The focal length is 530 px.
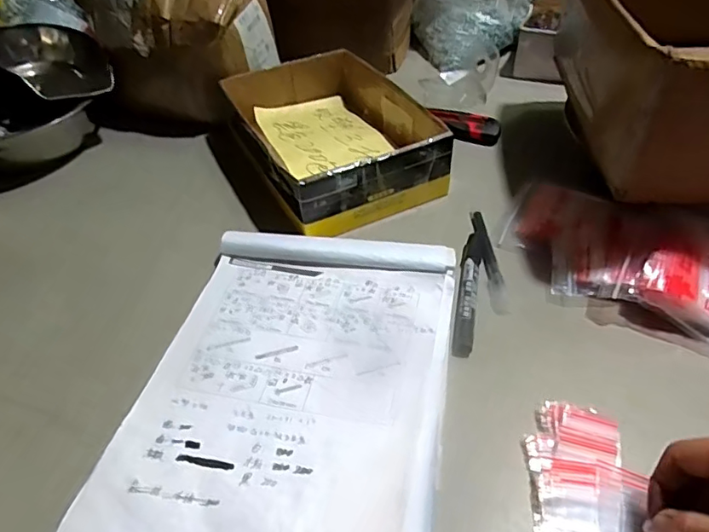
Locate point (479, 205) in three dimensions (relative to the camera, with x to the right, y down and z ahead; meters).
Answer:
(0.130, -0.063, 0.557)

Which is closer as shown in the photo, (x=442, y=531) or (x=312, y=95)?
(x=442, y=531)

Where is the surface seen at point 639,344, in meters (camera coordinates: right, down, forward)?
(0.231, 0.064, 0.433)

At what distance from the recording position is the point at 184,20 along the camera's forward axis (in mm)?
599

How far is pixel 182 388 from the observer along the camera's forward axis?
41.2 centimetres

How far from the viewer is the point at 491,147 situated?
0.643m

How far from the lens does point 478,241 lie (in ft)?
1.688

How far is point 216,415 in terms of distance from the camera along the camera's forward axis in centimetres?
39.3

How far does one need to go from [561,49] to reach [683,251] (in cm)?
27.7

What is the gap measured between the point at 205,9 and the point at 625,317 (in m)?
0.532

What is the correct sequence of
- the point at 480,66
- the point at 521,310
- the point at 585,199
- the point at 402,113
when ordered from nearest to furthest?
the point at 521,310 → the point at 585,199 → the point at 402,113 → the point at 480,66

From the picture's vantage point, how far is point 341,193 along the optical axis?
507mm

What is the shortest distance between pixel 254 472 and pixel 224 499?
0.080 feet

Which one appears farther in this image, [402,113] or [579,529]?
[402,113]

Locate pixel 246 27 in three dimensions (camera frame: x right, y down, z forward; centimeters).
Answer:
(-12.8, -28.2, 63.3)

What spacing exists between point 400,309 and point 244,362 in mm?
136

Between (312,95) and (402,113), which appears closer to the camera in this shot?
(402,113)

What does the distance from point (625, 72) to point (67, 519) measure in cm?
51.3

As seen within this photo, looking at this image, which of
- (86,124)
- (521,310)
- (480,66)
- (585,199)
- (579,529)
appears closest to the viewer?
(579,529)

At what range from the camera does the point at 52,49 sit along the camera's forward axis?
2.261 feet

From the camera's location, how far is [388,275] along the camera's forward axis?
48.2 centimetres

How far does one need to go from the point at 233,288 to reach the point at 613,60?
378mm

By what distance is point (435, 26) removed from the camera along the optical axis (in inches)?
31.05
